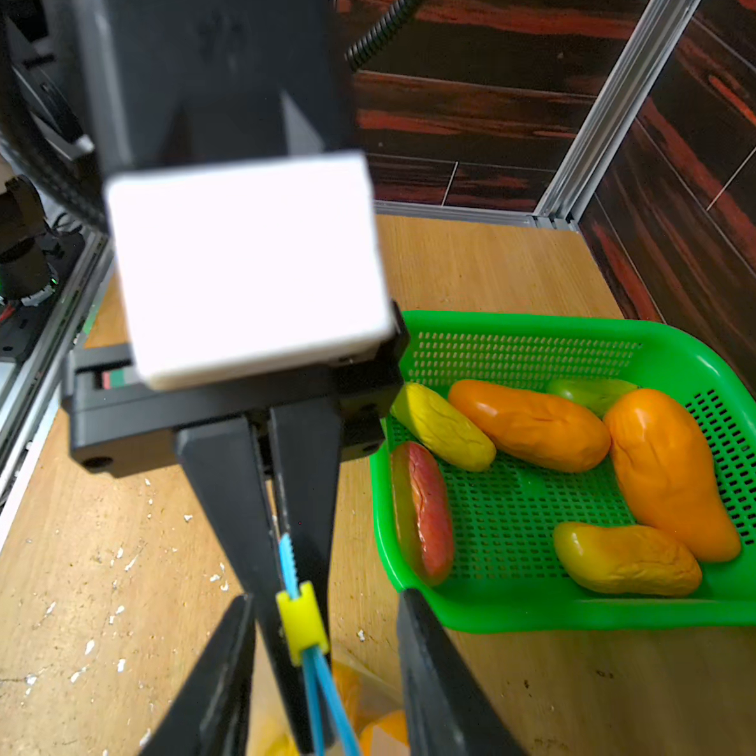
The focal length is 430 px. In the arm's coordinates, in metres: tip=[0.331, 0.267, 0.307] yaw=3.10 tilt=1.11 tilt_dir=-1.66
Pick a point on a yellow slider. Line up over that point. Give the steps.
Yellow slider: pixel (301, 623)
Going straight down, the gripper lands at: (317, 616)
Gap right in the image ≈ -0.003 m
Gap up in the image ≈ -0.001 m
Image right, in the arm's axes = (cos(yaw), sin(yaw)) = (cos(3.10), sin(3.10)) = (-0.999, 0.042)
Image up, in the arm's axes = (-sin(yaw), cos(yaw)) = (-0.042, -0.999)
Move = gap right · image right + gap up · image up = -0.003 · (-0.999, 0.042) + (-0.001) · (-0.042, -0.999) = (0.003, 0.001) m
Goal = tip + move = (0.331, 0.267) + (0.003, 0.001) = (0.334, 0.268) m
Distance to move = √(0.003² + 0.001²) = 0.003 m
Lined up before moving (within 0.02 m)? 0.003 < 0.02, so yes
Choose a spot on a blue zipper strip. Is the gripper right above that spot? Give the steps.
Blue zipper strip: pixel (287, 556)
Going straight down, the gripper lands at: (317, 616)
Gap right in the image ≈ -0.007 m
Gap up in the image ≈ 0.013 m
Image right, in the arm's axes = (cos(yaw), sin(yaw)) = (cos(3.10), sin(3.10)) = (-0.999, 0.042)
Image up, in the arm's axes = (-sin(yaw), cos(yaw)) = (-0.042, -0.999)
Move = gap right · image right + gap up · image up = -0.007 · (-0.999, 0.042) + 0.013 · (-0.042, -0.999) = (0.006, -0.013) m
Goal = tip + move = (0.331, 0.267) + (0.006, -0.013) = (0.337, 0.254) m
Distance to move = √(0.006² + (-0.013)²) = 0.014 m
Lined up (within 0.02 m)? 0.014 < 0.02, so yes
